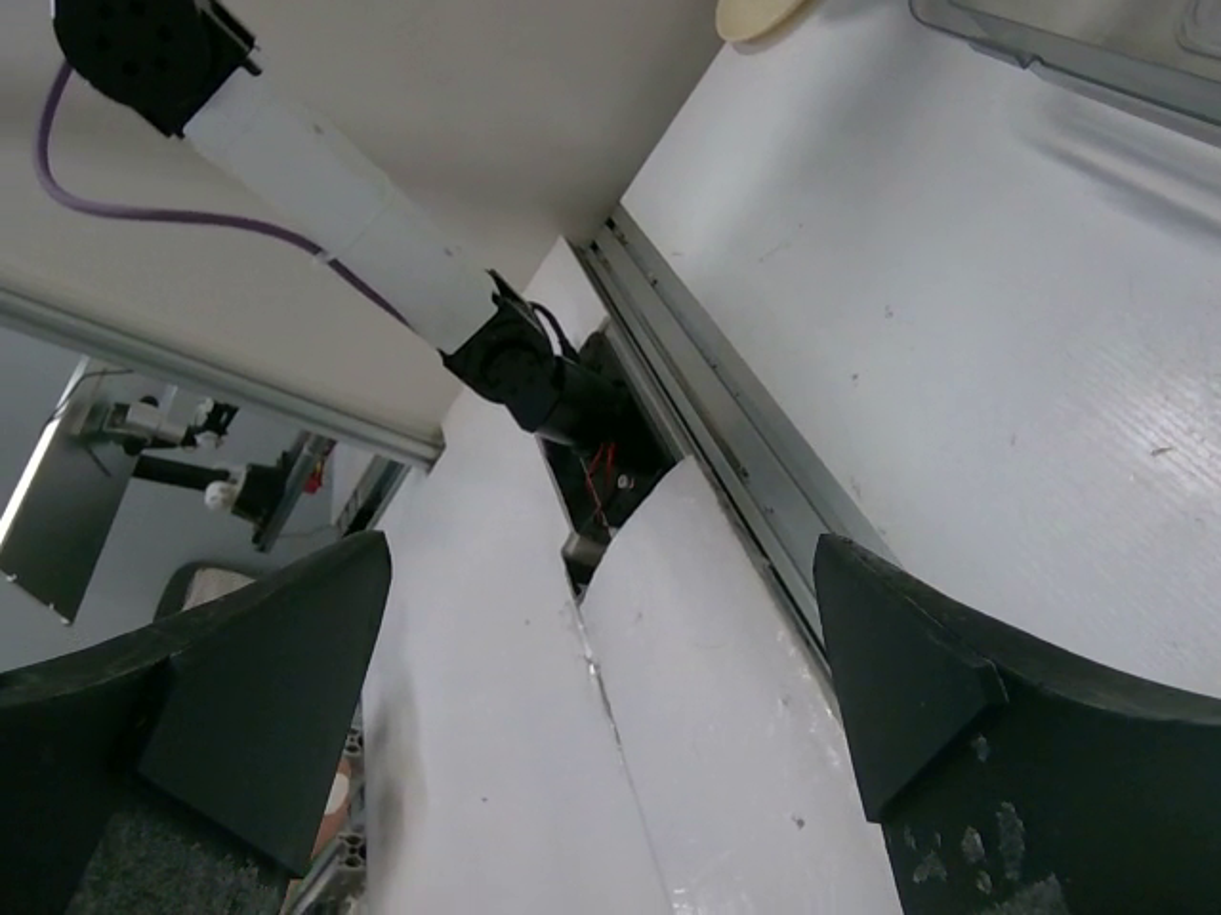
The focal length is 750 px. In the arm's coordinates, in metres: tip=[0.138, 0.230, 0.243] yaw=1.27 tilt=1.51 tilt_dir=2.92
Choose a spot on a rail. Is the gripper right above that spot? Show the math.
Rail: pixel (724, 418)
Spot straight below the gripper: (1102, 734)
Offset right in the picture ≈ -0.166 m
Offset up in the picture ≈ 0.237 m
Picture right, in the arm's axes = (cos(yaw), sin(yaw)) = (cos(1.27), sin(1.27)) = (0.296, 0.955)
Picture up, in the arm's axes = (-sin(yaw), cos(yaw)) = (-0.955, 0.296)
Move = offset right * picture right + offset up * picture up = -0.166 * (0.296, 0.955) + 0.237 * (-0.955, 0.296) = (-0.275, -0.088) m
Goal = tip + move = (0.138, 0.230) + (-0.275, -0.088) = (-0.137, 0.142) m
Length of the move = sqrt((-0.275)^2 + (-0.088)^2) = 0.289 m
Lined up (within 0.02 m)? 0.289 >= 0.02, so no
